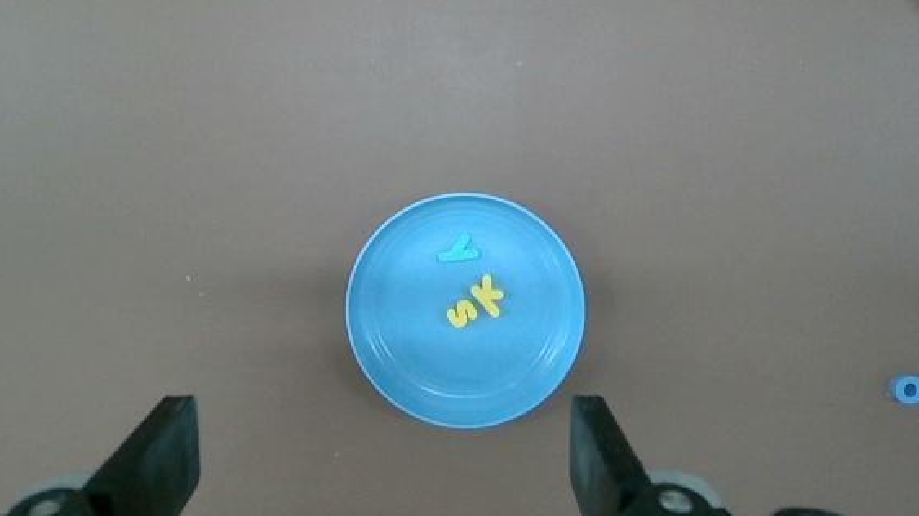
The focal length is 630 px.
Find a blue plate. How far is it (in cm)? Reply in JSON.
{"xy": [466, 293], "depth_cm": 54.0}
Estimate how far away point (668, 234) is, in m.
0.538
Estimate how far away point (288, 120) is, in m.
0.544
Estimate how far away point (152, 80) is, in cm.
54.6
